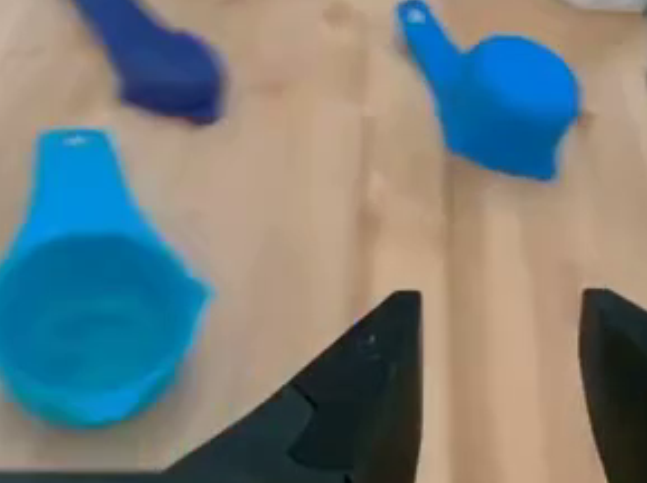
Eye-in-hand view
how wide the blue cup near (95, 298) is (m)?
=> Around 0.072m across.
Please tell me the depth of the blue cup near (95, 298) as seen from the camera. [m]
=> Depth: 0.289m.
